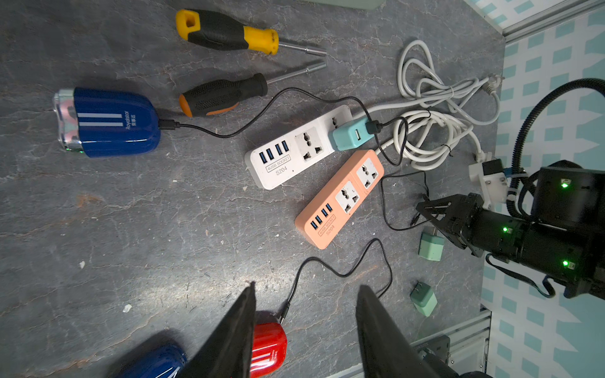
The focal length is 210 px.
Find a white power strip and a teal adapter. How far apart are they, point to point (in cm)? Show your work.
White power strip: pixel (284, 156), depth ≈ 26.0 cm
Teal adapter: pixel (351, 134), depth ≈ 24.9 cm
Gap in the image plane ≈ 8.3 cm
Depth gap = 26.0 - 24.9 = 1.1 cm
Straight-line distance = √(gap in the image plane² + depth gap²) = √(8.3² + 1.1²) = 8.4 cm
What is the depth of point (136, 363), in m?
0.219
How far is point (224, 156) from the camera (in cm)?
25.7
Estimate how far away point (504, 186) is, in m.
0.334
